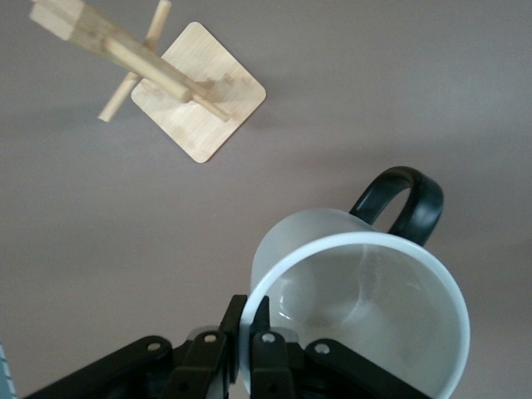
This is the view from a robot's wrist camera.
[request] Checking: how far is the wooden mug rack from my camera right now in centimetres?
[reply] Approx. 45.7 centimetres
